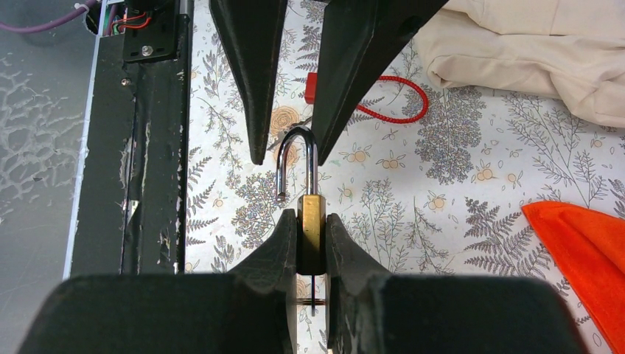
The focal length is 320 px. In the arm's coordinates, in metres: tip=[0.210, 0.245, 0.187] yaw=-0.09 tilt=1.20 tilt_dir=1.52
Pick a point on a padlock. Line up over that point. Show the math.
Padlock: at (311, 203)
Spot straight below the gripper: (313, 219)
Gap right in the image ≈ 0.002 m
Gap up in the image ≈ 0.001 m
Image right, in the arm's axes = (cos(yaw), sin(yaw)) = (cos(-0.09), sin(-0.09)) = (0.996, -0.090)
Image up, in the arm's axes = (-sin(yaw), cos(yaw)) = (0.090, 0.996)
Move = gap right × image right + gap up × image up = 0.002 × (0.996, -0.090) + 0.001 × (0.090, 0.996) = (0.002, 0.001) m
Goal = tip + move = (0.210, 0.245) + (0.002, 0.001) = (0.212, 0.246) m
Distance to move = √(0.002² + 0.001²) = 0.002 m
Lined up already (within 0.02 m)? 0.002 < 0.02, so yes
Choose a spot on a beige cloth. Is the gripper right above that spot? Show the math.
Beige cloth: at (539, 47)
Spot straight below the gripper: (313, 219)
Gap right in the image ≈ 0.209 m
Gap up in the image ≈ 0.191 m
Image right, in the arm's axes = (cos(yaw), sin(yaw)) = (cos(-0.09), sin(-0.09)) = (0.996, -0.090)
Image up, in the arm's axes = (-sin(yaw), cos(yaw)) = (0.090, 0.996)
Move = gap right × image right + gap up × image up = 0.209 × (0.996, -0.090) + 0.191 × (0.090, 0.996) = (0.225, 0.171) m
Goal = tip + move = (0.210, 0.245) + (0.225, 0.171) = (0.435, 0.416) m
Distance to move = √(0.225² + 0.171²) = 0.283 m
Lined up (within 0.02 m)? 0.283 ≥ 0.02, so no
